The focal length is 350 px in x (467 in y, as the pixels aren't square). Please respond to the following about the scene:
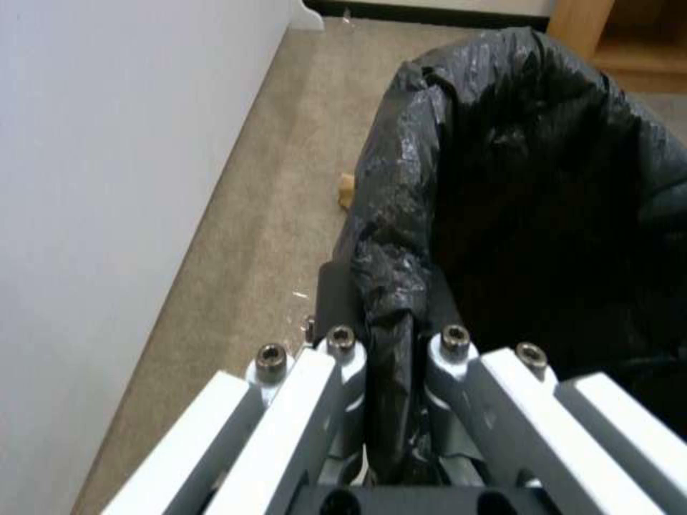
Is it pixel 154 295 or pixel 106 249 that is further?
pixel 154 295

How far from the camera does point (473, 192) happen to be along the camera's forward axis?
0.166 m

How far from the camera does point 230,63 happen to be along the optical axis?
2.692 feet

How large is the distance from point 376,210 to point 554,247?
132mm

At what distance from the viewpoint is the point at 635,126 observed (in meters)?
0.163

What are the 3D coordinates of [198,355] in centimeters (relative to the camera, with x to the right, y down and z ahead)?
(-24.5, 12.5, 58.3)

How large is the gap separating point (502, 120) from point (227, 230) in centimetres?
67.5

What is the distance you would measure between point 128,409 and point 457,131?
0.581m

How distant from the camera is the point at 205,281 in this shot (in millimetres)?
668

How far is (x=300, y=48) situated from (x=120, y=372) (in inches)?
40.15

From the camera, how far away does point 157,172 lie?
57.3 centimetres

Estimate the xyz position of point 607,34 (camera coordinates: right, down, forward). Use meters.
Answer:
(0.930, -0.587, 1.222)

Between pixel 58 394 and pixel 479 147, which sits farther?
pixel 58 394

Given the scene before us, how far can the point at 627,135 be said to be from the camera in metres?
0.164

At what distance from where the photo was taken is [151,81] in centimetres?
54.2

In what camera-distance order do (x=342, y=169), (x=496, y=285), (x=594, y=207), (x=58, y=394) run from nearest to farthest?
(x=594, y=207) < (x=496, y=285) < (x=58, y=394) < (x=342, y=169)

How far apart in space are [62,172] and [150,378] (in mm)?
273

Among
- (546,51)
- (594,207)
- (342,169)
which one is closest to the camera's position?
(546,51)

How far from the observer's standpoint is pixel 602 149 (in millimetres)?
166

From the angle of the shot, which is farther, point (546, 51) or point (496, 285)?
point (496, 285)

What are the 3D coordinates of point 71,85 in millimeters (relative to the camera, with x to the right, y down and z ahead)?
(-317, -149, 400)

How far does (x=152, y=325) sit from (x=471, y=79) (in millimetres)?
609

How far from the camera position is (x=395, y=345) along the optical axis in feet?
0.310
